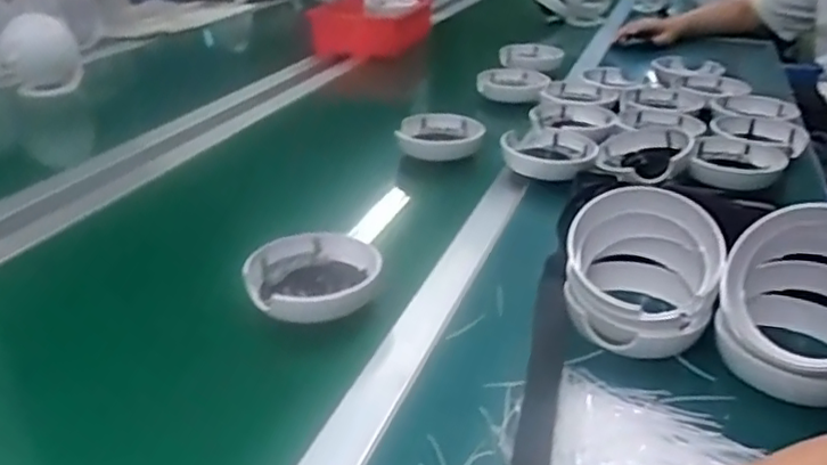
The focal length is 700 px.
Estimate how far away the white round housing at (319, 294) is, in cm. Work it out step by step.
Edges: (242, 277), (379, 277)
True span: about 12.6 cm
Apparent span = 379 - 242 = 137 px
Depth = focal length * true span / apparent span = 700 * 12.6 / 137 = 64.4 cm
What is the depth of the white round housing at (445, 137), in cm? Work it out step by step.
Edges: (394, 133), (485, 133)
True span: about 12.8 cm
Apparent span = 485 - 394 = 91 px
Depth = focal length * true span / apparent span = 700 * 12.8 / 91 = 98.5 cm
